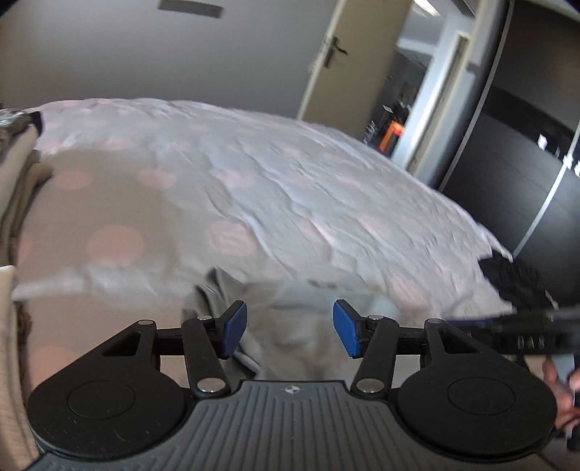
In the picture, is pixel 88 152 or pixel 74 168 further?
pixel 88 152

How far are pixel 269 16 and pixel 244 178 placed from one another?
1.664m

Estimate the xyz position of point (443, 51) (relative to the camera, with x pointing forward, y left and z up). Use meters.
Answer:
(2.241, -1.821, 2.280)

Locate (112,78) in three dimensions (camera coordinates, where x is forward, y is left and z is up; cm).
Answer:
(115.7, 109.6, 100.5)

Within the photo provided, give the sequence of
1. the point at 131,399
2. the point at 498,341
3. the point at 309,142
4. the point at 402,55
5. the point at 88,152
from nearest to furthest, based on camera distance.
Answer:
the point at 131,399 → the point at 498,341 → the point at 88,152 → the point at 309,142 → the point at 402,55

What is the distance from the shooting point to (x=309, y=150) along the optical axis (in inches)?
31.31

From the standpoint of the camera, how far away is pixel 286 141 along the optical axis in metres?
0.803

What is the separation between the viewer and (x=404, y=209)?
65.6 centimetres

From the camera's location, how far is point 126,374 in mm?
57

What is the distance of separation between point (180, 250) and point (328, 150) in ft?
2.281

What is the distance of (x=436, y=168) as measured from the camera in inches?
70.15

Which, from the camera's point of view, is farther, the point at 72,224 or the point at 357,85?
the point at 357,85

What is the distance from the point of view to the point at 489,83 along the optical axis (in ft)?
4.249

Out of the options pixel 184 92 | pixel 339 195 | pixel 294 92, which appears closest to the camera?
pixel 339 195

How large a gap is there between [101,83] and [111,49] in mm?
230

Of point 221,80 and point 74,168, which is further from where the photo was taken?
point 221,80

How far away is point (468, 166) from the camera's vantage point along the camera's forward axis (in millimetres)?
1598

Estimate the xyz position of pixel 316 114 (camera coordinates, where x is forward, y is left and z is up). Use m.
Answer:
(1.915, -0.194, 0.985)

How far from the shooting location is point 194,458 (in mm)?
37

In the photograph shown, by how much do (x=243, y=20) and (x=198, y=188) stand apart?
1.660 m

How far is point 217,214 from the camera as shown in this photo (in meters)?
0.383

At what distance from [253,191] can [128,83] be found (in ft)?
4.942

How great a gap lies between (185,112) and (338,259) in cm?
74.8
